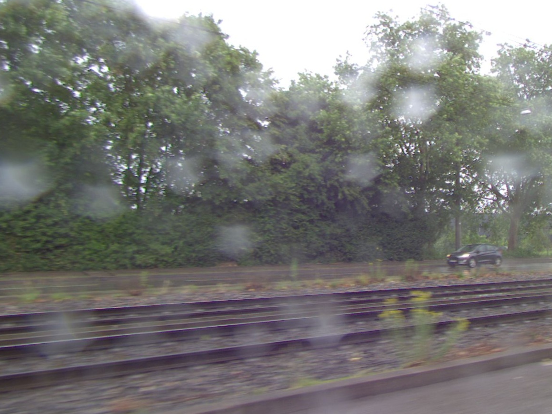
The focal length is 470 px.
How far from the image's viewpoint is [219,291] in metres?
11.8

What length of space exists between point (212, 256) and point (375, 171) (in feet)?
39.6

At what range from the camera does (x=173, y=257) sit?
2575cm

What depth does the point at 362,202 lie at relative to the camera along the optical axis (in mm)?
29703

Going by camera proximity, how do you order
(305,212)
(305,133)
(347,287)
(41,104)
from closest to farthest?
(347,287)
(41,104)
(305,212)
(305,133)

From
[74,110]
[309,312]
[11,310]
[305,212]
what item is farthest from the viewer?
[305,212]

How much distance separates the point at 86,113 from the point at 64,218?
4949mm

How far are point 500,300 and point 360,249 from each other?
21191 mm

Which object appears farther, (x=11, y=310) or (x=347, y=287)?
(x=347, y=287)

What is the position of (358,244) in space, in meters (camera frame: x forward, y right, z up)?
(31.14, 5.59, -2.45)

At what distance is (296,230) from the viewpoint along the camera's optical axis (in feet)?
94.4

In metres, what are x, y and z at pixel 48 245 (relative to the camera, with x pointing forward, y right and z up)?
(23.57, -10.66, -1.79)

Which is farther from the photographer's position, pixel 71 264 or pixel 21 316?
pixel 71 264

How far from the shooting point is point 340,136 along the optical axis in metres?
28.6

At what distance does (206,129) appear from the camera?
25.7 meters

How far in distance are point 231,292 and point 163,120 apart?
1470 cm

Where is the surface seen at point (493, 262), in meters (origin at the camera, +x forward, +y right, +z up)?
(17.04, 8.36, -2.03)

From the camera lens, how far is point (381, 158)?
34.9m

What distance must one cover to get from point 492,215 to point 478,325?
43.4m

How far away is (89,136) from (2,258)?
6.54m

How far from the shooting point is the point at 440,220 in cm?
3491

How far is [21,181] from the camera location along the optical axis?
24090 millimetres

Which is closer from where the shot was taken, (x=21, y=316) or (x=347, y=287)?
(x=21, y=316)
